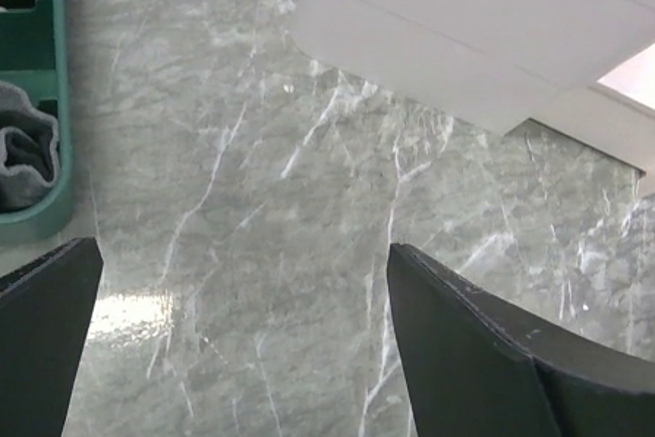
The green compartment tray at (59, 52): left or right of the hand?
Answer: left
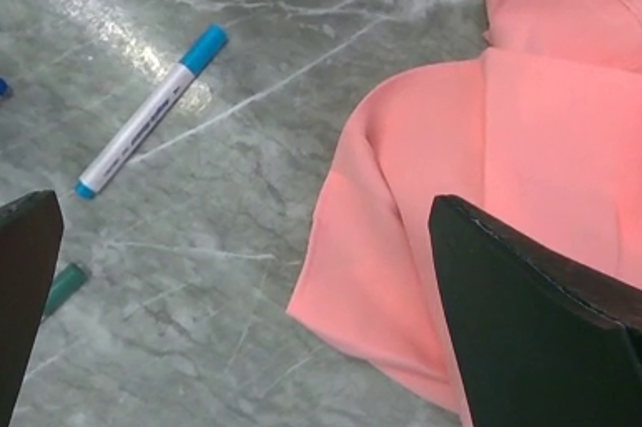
The blue-capped pen: left or right of the hand?
Answer: left
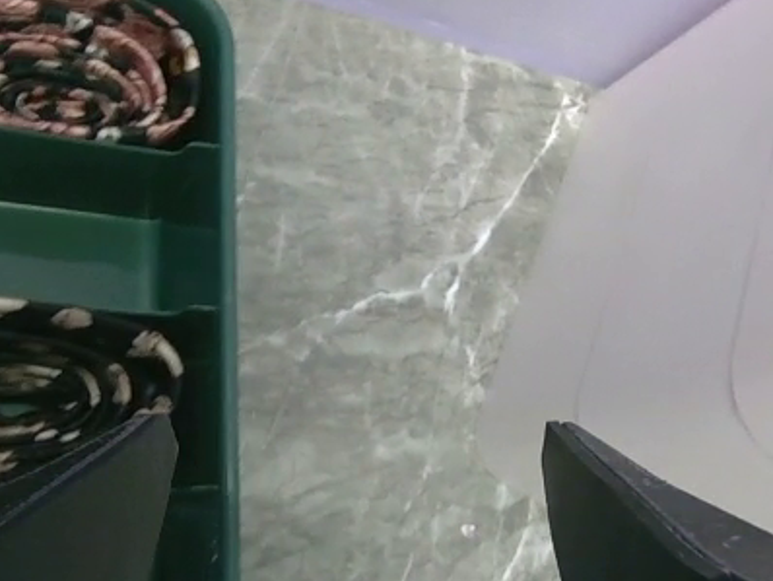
The patterned rolls at (20, 39): left or right of the hand?
Answer: left
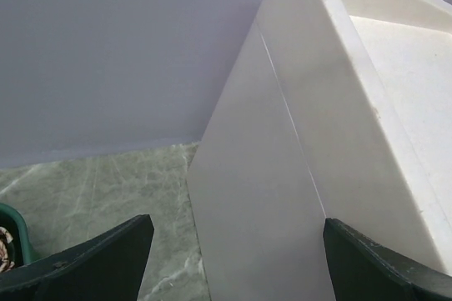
The tray at (6, 221): left or right of the hand?
Answer: left
